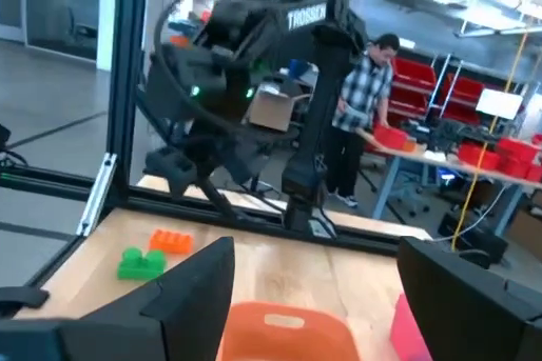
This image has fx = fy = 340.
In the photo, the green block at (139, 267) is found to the left of the gripper.
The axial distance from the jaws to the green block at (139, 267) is 31.2 cm.
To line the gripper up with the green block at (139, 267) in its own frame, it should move 21.2 cm left and 21.2 cm down.
